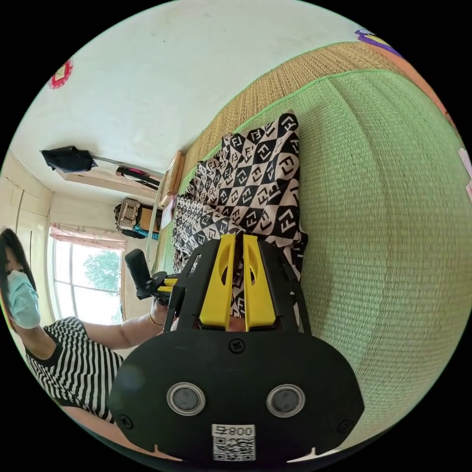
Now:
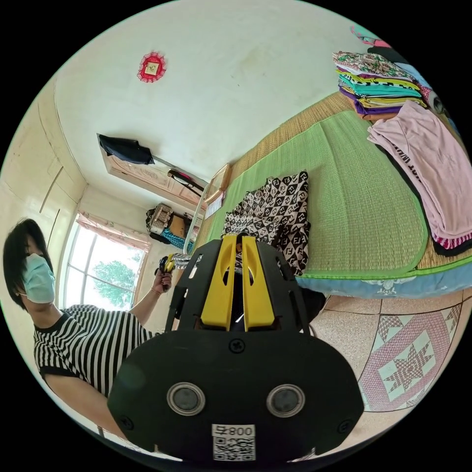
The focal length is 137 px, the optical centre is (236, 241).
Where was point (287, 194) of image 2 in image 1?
[257, 161]
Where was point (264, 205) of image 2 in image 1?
[220, 183]
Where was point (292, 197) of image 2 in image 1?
[266, 169]
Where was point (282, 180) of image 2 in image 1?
[247, 136]
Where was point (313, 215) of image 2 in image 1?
[317, 208]
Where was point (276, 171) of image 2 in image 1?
[237, 127]
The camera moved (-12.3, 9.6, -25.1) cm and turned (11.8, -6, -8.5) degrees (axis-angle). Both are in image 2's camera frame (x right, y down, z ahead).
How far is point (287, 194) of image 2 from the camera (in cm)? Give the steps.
In image 1: (257, 161)
Lens distortion: too large to triangulate
Estimated depth ≈ 51.8 cm
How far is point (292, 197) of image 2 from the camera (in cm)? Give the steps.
In image 1: (266, 169)
Lens distortion: too large to triangulate
Estimated depth ≈ 49.4 cm
